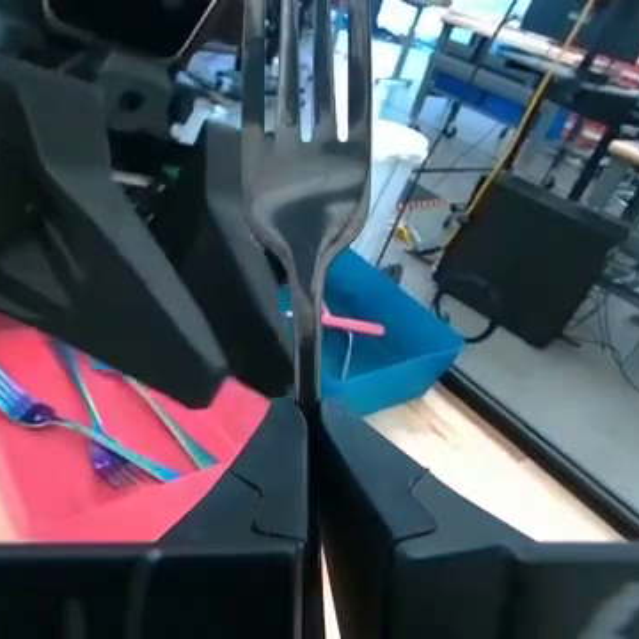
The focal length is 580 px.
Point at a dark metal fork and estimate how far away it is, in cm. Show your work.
Location: (306, 176)
Opposite edges: (249, 205), (368, 205)
Apparent span = 368 − 249 = 119 px
Actual span ≈ 2.2 cm
Depth = focal length × actual span / apparent span = 580 × 2.2 / 119 = 10.7 cm
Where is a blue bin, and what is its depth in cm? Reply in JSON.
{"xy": [403, 380], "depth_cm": 52.3}
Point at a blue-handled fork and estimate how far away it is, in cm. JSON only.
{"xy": [9, 398], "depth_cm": 42.7}
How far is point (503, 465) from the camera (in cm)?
52.4
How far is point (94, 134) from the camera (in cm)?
12.9
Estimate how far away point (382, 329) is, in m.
0.600
